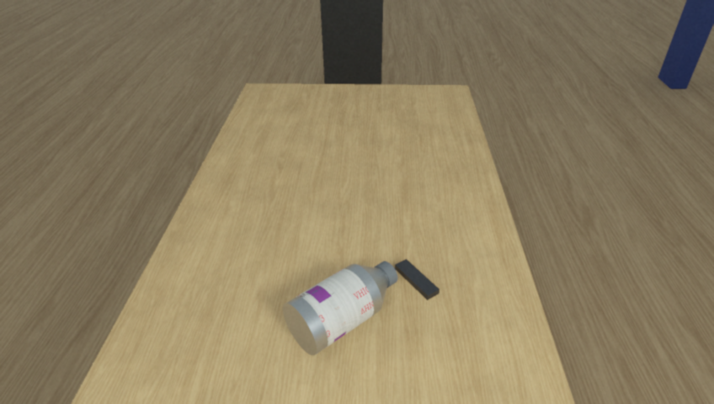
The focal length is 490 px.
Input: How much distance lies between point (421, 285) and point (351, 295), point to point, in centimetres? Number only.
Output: 12
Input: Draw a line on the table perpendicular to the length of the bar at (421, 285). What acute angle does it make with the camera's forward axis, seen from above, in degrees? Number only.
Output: 56
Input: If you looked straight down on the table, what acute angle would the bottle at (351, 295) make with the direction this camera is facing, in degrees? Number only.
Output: 50
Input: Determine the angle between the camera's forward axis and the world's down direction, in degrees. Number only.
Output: 53
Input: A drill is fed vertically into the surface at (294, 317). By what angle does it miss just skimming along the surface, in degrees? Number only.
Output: 0
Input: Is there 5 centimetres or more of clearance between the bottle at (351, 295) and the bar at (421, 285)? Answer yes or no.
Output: no
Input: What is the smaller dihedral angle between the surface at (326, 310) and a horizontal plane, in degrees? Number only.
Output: 34
